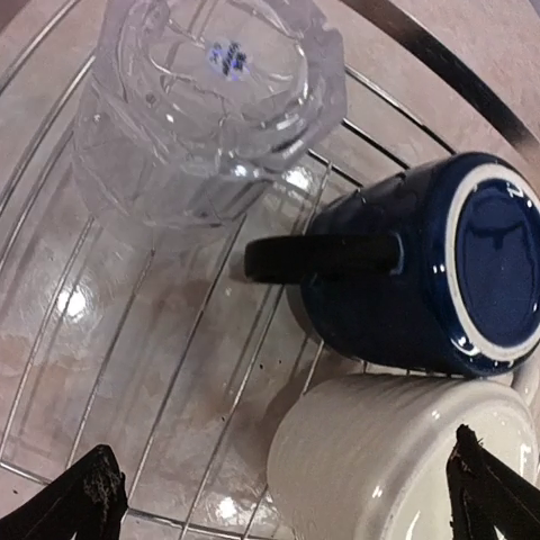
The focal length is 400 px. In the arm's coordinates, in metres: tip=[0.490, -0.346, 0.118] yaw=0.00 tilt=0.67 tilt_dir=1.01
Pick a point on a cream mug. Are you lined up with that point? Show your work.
Cream mug: pixel (360, 450)
Spot straight below the gripper: (200, 393)
Offset right in the picture ≈ 0.030 m
Offset up in the picture ≈ -0.004 m
Picture right, in the arm's axes = (cos(yaw), sin(yaw)) = (cos(0.00), sin(0.00)) = (1.000, 0.000)
Picture up, in the arm's axes = (-sin(yaw), cos(yaw)) = (0.000, 1.000)
Move = offset right · picture right + offset up · picture up = 0.030 · (1.000, 0.000) + (-0.004) · (0.000, 1.000) = (0.030, -0.004) m
New position = tip + move = (0.490, -0.346) + (0.030, -0.004) = (0.520, -0.350) m
Length of the move = √(0.030² + (-0.004)²) = 0.030 m
Lined up (within 0.02 m)? 0.030 ≥ 0.02, so no
